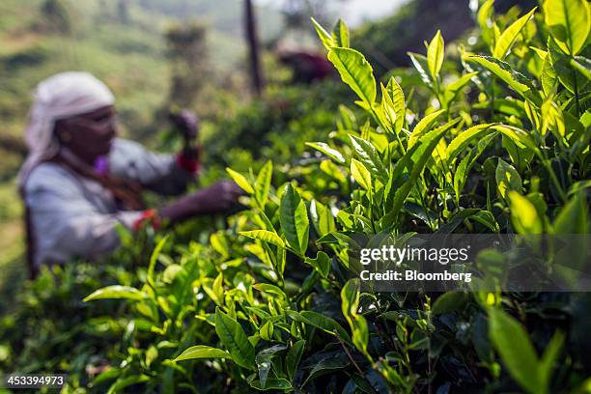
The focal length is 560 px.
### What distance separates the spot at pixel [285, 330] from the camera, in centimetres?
50.9cm

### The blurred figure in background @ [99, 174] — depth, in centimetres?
139.1cm

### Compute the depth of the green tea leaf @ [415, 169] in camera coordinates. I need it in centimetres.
46.4cm

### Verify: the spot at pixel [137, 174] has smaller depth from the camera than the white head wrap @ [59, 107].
no

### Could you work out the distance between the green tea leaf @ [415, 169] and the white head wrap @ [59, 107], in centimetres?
111.7cm

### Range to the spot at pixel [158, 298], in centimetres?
59.8cm

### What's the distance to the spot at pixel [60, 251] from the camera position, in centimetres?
118.5cm

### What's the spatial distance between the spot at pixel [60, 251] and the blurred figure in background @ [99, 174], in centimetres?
26.8cm

